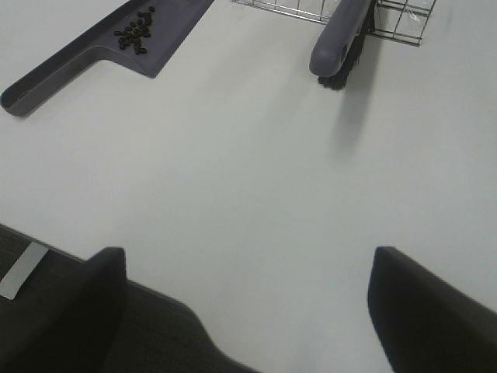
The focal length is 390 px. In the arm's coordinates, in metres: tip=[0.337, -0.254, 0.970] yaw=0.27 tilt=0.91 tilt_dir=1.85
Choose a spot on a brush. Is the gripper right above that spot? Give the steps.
Brush: at (342, 40)
Going straight down, the gripper lands at: (244, 360)
Error right in the picture ≈ 0.089 m
Error up in the picture ≈ 0.253 m
Picture right, in the arm's axes = (cos(yaw), sin(yaw)) = (cos(0.27), sin(0.27)) = (0.964, 0.267)
Picture up, in the arm's axes = (-sin(yaw), cos(yaw)) = (-0.267, 0.964)
Move = error right · picture right + error up · picture up = 0.089 · (0.964, 0.267) + 0.253 · (-0.267, 0.964) = (0.018, 0.268) m
Target = tip + move = (0.337, -0.254) + (0.018, 0.268) = (0.355, 0.014) m
Distance to move = √(0.018² + 0.268²) = 0.269 m
Lined up (within 0.02 m)? 0.269 ≥ 0.02, so no
